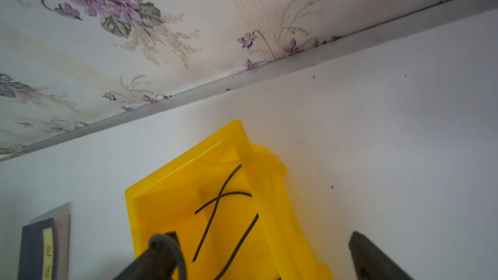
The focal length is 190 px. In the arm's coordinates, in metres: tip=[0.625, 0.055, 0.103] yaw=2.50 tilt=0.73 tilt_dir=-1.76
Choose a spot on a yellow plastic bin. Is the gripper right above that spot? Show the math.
Yellow plastic bin: at (165, 198)
Where the gripper would land: (271, 233)
Error right in the picture ≈ -0.114 m
Error up in the picture ≈ 0.010 m
Picture right, in the arm's axes = (cos(yaw), sin(yaw)) = (cos(2.50), sin(2.50)) = (-0.801, 0.598)
Picture up, in the arm's axes = (-sin(yaw), cos(yaw)) = (-0.598, -0.801)
Move = error right · picture right + error up · picture up = -0.114 · (-0.801, 0.598) + 0.010 · (-0.598, -0.801) = (0.085, -0.076) m
Goal = tip + move = (0.625, 0.055) + (0.085, -0.076) = (0.710, -0.021) m
Distance to move = √(0.085² + (-0.076)²) = 0.114 m
Lined up (within 0.02 m)? 0.114 ≥ 0.02, so no
